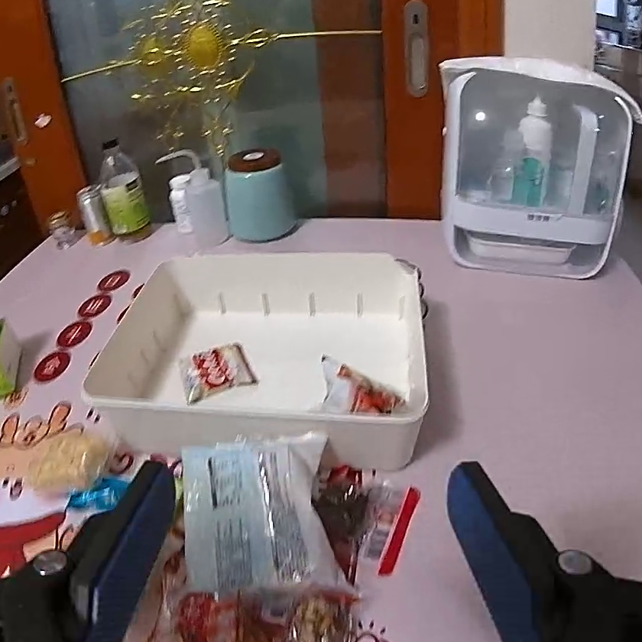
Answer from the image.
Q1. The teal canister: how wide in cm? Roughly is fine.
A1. Looks like 10 centimetres.

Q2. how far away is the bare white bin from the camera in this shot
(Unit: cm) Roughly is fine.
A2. About 59 centimetres.

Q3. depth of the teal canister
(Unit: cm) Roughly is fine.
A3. Estimated at 69 centimetres.

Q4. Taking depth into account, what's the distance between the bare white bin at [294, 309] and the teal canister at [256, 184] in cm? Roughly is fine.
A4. It comes to 24 centimetres.

